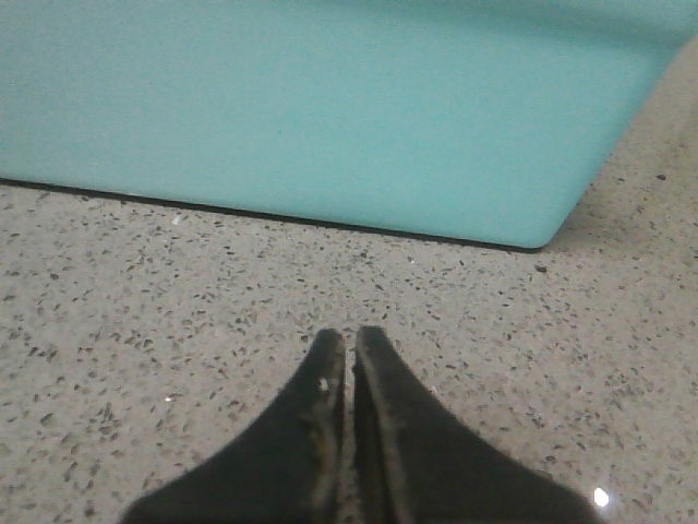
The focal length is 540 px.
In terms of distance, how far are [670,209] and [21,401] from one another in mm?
278

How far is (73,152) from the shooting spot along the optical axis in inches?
7.14

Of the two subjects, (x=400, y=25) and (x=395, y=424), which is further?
(x=400, y=25)

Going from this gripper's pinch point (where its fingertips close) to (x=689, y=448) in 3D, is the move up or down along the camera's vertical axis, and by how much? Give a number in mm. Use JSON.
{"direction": "down", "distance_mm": 28}

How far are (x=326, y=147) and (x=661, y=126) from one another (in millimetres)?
276

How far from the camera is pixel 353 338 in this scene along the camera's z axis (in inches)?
4.17

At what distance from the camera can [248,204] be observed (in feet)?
0.643

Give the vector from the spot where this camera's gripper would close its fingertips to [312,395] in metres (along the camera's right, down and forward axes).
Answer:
(-0.005, -0.009, -0.034)

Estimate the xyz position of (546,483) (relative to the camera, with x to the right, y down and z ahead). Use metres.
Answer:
(0.022, 0.027, 0.061)

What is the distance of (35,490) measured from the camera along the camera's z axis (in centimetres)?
11.9

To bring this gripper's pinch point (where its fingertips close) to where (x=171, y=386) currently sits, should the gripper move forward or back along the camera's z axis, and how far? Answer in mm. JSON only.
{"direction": "forward", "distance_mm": 27}

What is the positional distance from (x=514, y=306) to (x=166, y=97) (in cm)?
13.5

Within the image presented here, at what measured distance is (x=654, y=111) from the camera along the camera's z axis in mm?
370

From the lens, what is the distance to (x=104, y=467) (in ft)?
0.410

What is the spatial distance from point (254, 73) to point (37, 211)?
0.090m

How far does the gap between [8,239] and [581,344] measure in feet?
0.623

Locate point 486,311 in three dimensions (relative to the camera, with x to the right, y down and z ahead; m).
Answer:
(0.047, 0.025, 0.186)

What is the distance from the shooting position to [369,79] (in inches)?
6.36

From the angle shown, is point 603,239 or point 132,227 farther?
point 603,239

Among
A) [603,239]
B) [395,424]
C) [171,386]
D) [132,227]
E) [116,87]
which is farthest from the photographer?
[603,239]

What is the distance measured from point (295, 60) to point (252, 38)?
0.043 ft

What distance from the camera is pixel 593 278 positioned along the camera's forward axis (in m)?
0.211

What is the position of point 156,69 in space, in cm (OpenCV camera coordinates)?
(-5.7, -5.1, 16.1)

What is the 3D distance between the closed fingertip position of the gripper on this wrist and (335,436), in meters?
0.045

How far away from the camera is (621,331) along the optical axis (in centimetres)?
19.1

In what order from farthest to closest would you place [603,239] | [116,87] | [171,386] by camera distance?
[603,239] > [116,87] > [171,386]

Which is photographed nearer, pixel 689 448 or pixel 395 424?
pixel 395 424
